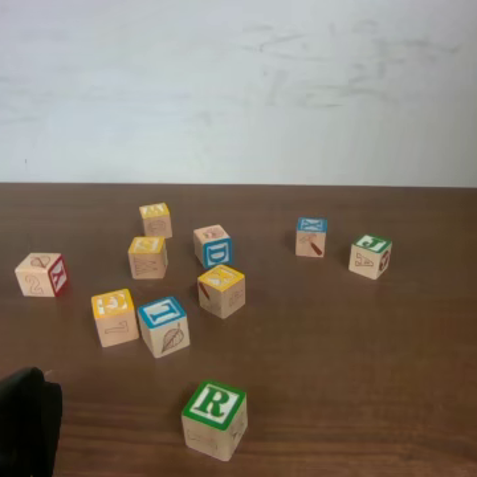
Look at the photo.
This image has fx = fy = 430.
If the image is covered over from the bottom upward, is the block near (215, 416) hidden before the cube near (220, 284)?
yes
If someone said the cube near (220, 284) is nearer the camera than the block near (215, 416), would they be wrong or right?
wrong
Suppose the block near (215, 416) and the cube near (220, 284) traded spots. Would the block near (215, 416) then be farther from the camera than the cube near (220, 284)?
yes
